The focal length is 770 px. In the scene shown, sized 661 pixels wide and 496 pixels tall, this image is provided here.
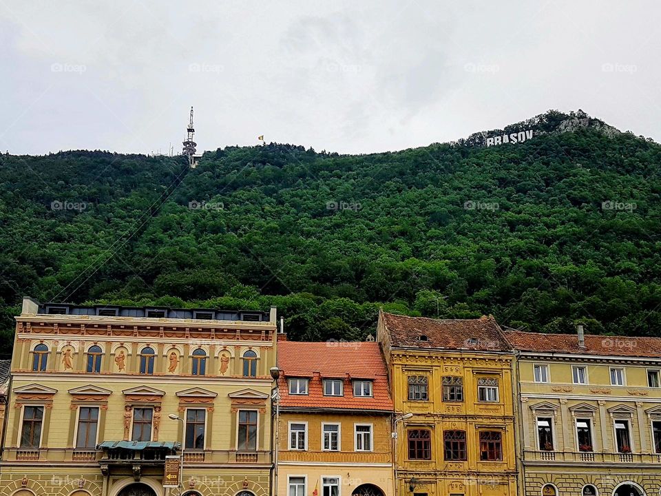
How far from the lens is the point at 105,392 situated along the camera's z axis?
42250 millimetres

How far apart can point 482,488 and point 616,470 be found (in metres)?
8.34

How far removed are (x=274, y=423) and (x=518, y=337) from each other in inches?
677

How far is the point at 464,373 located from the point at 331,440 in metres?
9.18

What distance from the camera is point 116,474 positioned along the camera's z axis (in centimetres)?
4075

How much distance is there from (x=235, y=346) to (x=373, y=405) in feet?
28.8

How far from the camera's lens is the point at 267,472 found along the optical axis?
42.1 m

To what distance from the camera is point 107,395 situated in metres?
42.2

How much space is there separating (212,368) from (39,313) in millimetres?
10595

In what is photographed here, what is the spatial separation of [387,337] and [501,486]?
10924 millimetres

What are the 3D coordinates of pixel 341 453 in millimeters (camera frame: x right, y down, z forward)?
(649, 11745, 43750)

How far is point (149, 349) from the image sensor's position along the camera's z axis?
4359 centimetres

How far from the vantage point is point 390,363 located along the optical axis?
4666 cm

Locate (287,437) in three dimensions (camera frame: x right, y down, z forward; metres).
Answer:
(-2.45, 10.82, 43.66)

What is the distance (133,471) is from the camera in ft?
133

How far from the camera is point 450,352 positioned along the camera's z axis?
46.8 metres

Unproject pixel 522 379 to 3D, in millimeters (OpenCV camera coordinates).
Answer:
(11733, 8068, 46844)

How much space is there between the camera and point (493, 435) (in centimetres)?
4572
